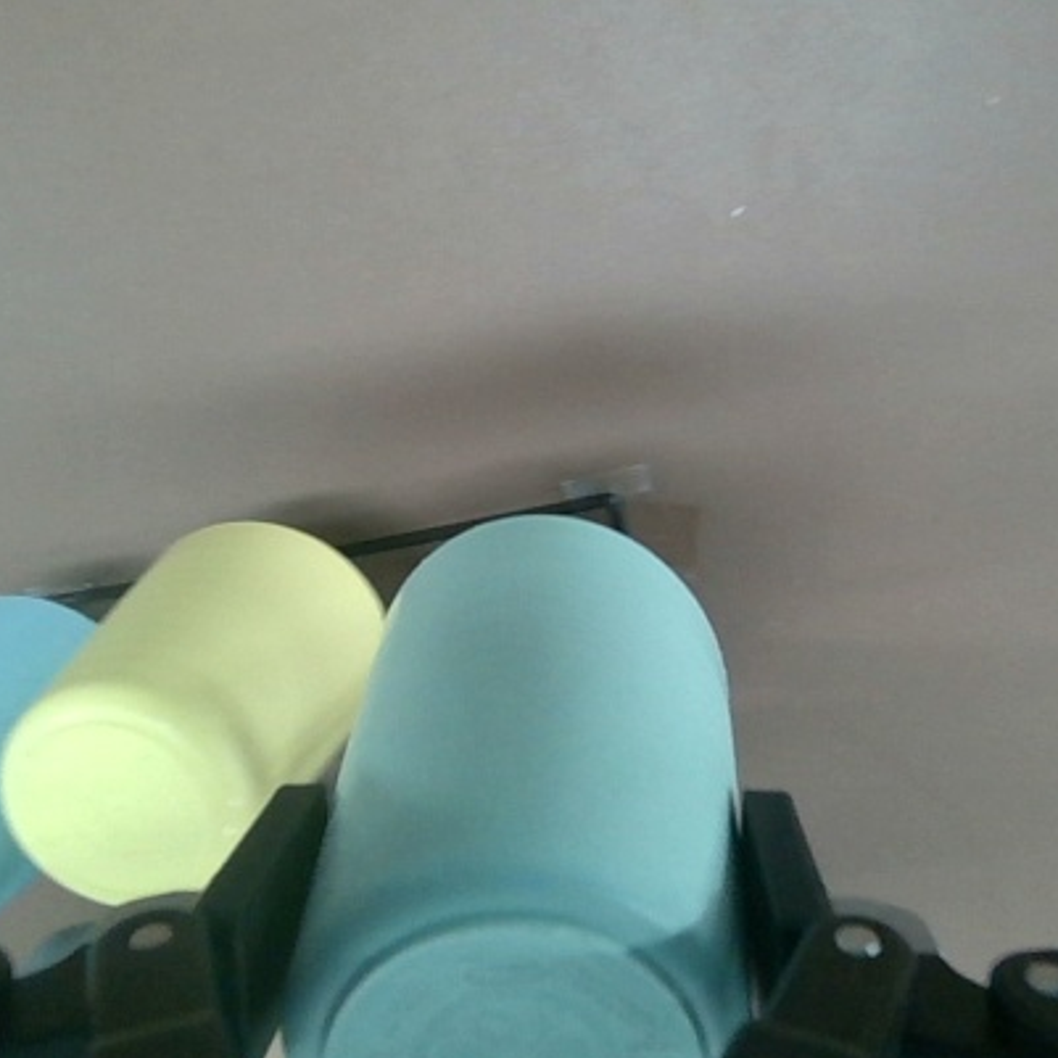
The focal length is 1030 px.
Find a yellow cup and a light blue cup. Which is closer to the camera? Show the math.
Yellow cup: pixel (217, 687), depth: about 22.8 cm
Light blue cup: pixel (523, 930), depth: about 11.1 cm
Compare the depths: 11.1 < 22.8
Closer: light blue cup
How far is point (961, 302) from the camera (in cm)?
34.9
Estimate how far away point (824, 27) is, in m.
0.329
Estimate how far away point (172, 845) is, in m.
0.224
